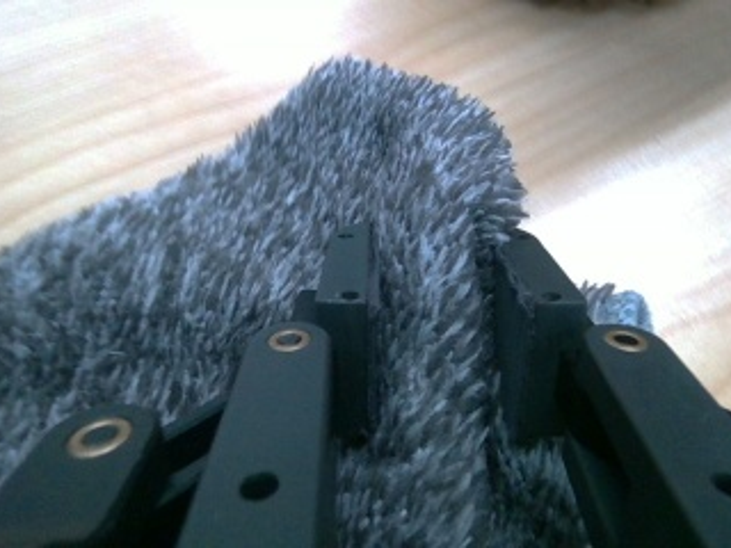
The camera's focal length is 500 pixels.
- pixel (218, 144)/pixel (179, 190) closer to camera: Pixel (179, 190)
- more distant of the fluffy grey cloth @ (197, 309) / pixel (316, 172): Pixel (316, 172)
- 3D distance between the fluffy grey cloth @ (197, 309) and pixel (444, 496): 0.06m
